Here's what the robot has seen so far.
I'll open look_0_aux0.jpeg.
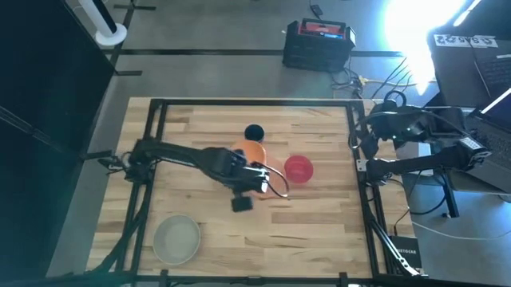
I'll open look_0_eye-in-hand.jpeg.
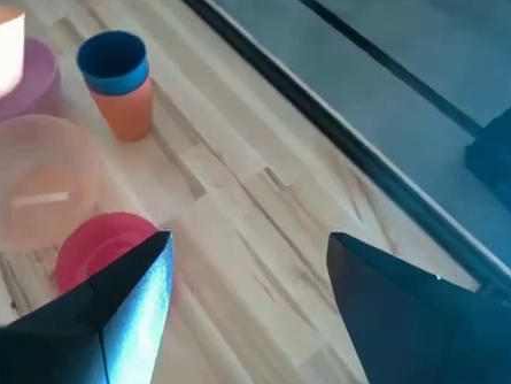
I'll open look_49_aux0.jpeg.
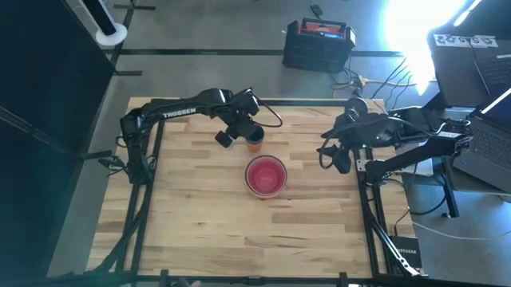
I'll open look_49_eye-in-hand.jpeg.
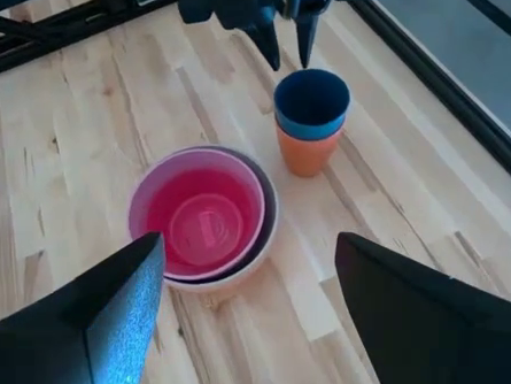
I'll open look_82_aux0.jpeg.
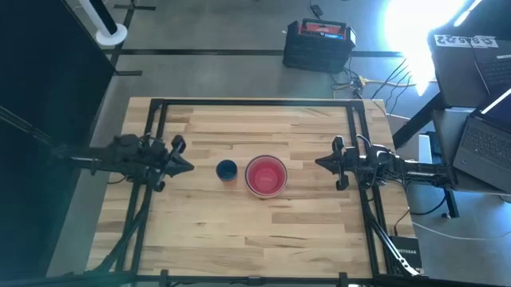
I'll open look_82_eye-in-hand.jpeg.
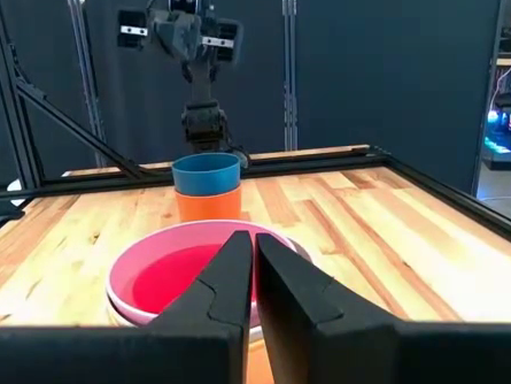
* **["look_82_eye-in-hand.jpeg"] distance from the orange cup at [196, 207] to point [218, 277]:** 32.3 cm.
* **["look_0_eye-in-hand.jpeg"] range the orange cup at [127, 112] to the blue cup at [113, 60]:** 6.6 cm.
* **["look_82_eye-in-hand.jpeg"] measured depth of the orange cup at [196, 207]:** 39.3 cm.
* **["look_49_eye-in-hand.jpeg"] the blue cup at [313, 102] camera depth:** 43.9 cm.
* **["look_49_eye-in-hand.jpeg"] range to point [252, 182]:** 40.8 cm.
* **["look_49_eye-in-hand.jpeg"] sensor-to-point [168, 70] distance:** 60.8 cm.
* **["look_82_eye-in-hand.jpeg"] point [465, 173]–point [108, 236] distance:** 141.2 cm.
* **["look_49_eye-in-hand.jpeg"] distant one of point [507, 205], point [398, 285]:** Point [507, 205].
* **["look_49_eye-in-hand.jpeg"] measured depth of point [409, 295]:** 7.6 cm.
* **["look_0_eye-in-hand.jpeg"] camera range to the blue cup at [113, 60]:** 43.7 cm.
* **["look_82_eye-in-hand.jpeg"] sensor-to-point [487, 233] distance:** 50.3 cm.
